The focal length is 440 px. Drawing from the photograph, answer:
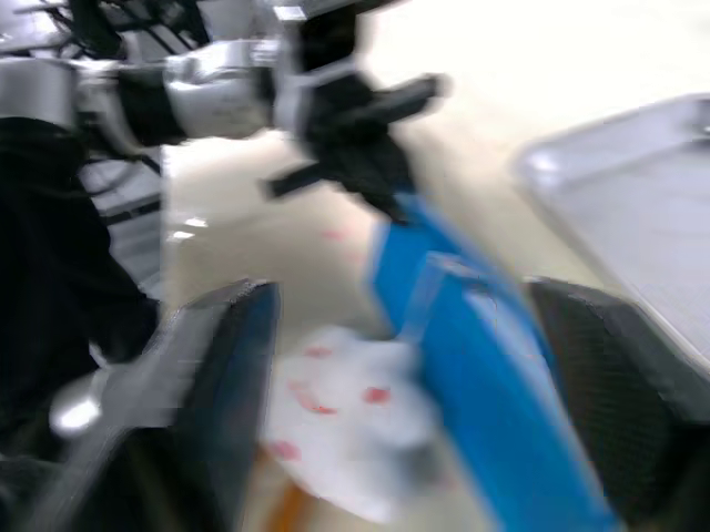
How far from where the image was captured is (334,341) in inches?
8.81

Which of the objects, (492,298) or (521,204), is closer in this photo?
(492,298)

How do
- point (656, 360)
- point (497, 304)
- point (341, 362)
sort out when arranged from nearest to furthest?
1. point (656, 360)
2. point (497, 304)
3. point (341, 362)

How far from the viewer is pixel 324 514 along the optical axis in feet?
0.63

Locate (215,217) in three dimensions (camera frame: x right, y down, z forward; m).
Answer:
(-0.113, -0.036, 0.355)

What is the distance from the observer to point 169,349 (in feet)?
0.21

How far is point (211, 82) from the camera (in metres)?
0.29

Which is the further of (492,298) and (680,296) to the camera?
(680,296)

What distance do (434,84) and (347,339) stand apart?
0.15 metres

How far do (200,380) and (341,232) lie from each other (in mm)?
262

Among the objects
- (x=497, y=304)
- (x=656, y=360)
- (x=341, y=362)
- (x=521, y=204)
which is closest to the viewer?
(x=656, y=360)

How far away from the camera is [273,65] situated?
27.9cm

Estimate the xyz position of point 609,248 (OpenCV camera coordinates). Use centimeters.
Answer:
(15.6, -0.8, 26.6)

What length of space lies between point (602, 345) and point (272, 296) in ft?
0.22

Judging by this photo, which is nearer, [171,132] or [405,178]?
[405,178]

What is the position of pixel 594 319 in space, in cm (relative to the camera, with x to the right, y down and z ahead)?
(4.1, 1.0, 7.4)

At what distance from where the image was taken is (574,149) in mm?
323

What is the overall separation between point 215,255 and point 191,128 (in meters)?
0.09

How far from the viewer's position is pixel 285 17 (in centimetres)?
21.0

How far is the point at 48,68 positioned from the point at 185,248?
0.489ft

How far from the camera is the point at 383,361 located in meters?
0.21

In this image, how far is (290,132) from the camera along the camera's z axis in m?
0.26

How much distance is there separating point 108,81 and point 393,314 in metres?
0.24
